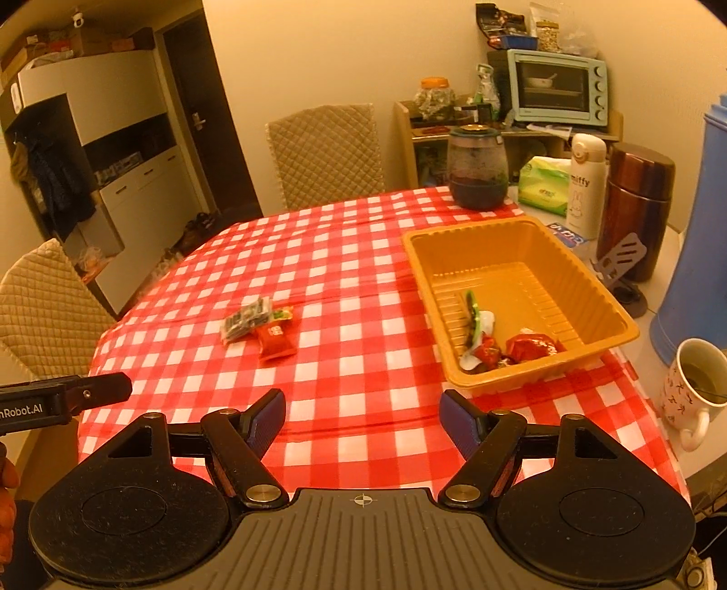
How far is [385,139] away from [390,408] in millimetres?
1353

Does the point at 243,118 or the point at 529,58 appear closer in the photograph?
the point at 529,58

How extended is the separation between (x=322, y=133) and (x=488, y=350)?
116.3 centimetres

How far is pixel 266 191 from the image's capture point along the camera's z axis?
1540 mm

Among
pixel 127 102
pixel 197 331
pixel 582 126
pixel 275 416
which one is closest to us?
pixel 275 416

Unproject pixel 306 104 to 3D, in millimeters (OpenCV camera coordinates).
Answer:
(-248, -920, 1276)

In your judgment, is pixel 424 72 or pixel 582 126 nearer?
pixel 582 126

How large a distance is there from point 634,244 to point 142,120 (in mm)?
3212

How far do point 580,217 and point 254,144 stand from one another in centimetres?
140.8

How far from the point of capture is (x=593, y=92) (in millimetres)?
886

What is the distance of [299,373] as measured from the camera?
1.303ft

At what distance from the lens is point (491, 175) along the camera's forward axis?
580mm

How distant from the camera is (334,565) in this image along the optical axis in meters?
0.041

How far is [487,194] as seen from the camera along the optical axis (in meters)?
0.604

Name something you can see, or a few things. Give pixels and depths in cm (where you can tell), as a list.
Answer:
- orange tray (595,290): 32.3 cm
- patterned mug (693,390)
- green-and-white wrapper (475,325): 36.2 cm

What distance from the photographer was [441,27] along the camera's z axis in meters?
1.031

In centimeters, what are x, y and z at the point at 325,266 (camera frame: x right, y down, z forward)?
(-6.2, -8.0, 56.8)

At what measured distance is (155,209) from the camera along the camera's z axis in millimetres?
2331
